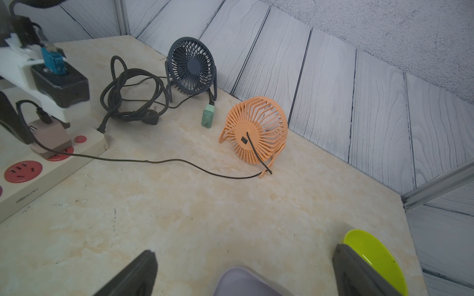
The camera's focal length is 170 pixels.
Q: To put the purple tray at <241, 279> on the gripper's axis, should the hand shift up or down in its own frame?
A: Down.
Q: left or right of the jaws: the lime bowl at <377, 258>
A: Right.
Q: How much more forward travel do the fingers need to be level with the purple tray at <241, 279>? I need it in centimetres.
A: 8.4 centimetres.
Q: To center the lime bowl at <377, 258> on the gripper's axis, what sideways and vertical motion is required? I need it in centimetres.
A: 26.1 centimetres right, 20.8 centimetres down.
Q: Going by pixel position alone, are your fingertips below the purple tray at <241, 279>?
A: No.
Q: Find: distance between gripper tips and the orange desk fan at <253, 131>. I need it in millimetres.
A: 264 millimetres.
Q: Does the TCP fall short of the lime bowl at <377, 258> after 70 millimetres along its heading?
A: Yes.
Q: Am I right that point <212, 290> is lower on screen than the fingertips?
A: Yes.
